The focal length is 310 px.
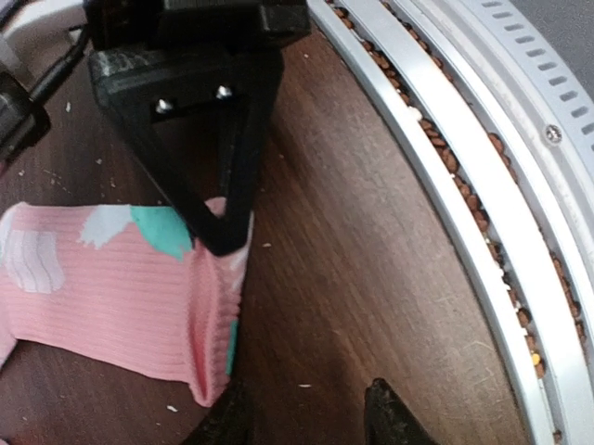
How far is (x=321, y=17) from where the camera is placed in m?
0.16

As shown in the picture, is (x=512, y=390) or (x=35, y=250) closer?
(x=512, y=390)

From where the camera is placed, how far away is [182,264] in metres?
0.14

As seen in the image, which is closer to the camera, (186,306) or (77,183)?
(186,306)

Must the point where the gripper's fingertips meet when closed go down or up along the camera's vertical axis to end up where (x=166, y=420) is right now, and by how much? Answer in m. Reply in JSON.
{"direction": "down", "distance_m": 0.045}

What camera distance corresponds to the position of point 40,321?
140 millimetres

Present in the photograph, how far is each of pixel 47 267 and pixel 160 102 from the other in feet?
0.46

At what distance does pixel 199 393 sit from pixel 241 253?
0.07m

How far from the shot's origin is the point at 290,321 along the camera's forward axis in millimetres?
132

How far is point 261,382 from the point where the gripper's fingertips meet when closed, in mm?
44

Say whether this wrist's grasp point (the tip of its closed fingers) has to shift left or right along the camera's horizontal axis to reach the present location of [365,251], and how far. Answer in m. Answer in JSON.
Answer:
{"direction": "right", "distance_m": 0.025}

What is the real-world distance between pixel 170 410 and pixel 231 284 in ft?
0.26

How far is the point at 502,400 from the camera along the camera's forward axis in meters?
0.11

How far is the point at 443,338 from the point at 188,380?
11.4 centimetres

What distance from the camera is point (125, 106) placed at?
7.9 cm

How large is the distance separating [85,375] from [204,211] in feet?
0.44

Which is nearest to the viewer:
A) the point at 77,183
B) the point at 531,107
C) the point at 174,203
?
the point at 174,203

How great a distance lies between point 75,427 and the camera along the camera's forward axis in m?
0.14

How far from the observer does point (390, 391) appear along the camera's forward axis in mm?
81

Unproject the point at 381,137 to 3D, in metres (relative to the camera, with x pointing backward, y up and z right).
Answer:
(-0.140, 0.044, 0.036)

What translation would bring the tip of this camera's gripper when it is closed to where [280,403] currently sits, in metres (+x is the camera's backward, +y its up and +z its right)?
(-0.033, -0.024, -0.012)

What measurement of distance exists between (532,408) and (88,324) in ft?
0.77

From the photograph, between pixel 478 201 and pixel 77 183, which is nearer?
pixel 478 201

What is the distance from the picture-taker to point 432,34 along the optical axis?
0.14 meters

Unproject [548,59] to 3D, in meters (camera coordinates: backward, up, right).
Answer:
(-0.129, 0.104, 0.147)

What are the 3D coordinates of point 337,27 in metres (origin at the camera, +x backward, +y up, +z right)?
(-0.155, 0.119, 0.019)

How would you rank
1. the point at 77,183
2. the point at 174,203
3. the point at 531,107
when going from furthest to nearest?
the point at 77,183
the point at 531,107
the point at 174,203
